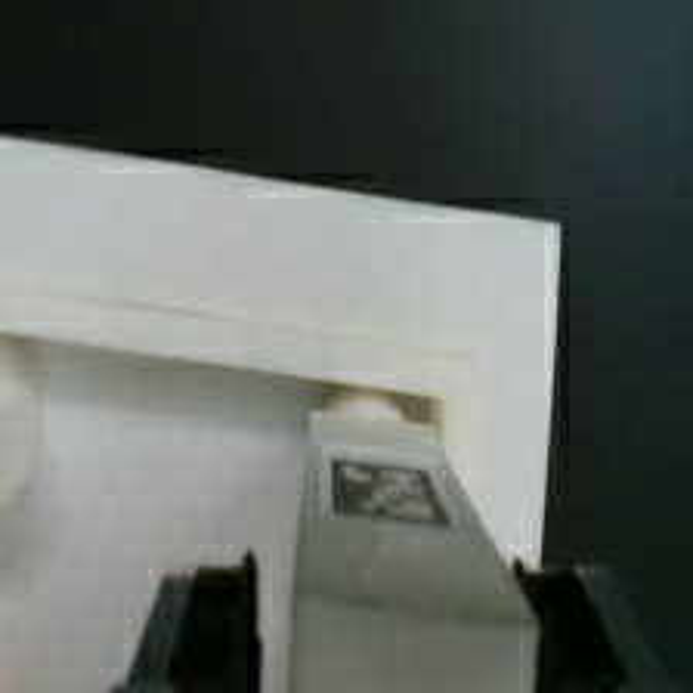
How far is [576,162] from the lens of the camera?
148 millimetres

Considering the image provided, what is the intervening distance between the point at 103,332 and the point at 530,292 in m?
0.105

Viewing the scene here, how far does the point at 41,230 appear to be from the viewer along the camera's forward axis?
11.8 cm

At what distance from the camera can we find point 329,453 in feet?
0.303

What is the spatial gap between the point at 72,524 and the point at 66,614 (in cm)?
1.6

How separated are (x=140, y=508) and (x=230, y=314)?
56 millimetres

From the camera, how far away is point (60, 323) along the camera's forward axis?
0.118 metres

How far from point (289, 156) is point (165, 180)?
0.040 metres

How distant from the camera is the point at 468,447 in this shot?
0.405 ft

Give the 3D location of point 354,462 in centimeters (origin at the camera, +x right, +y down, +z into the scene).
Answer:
(0.1, 1.3, 9.1)

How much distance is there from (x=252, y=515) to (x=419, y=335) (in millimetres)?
63

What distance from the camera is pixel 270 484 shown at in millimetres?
150

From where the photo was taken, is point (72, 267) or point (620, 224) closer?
point (72, 267)

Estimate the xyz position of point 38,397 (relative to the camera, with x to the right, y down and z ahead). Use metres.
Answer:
(-0.093, 0.009, 0.146)

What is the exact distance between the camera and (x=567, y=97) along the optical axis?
14.7cm

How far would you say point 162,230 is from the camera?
11.8 centimetres

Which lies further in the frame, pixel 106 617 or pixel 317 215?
pixel 106 617

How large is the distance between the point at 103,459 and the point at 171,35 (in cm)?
7.4

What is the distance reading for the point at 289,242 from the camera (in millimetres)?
119

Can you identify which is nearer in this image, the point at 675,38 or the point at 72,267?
the point at 72,267

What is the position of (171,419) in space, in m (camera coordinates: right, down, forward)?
(-0.054, 0.013, 0.148)
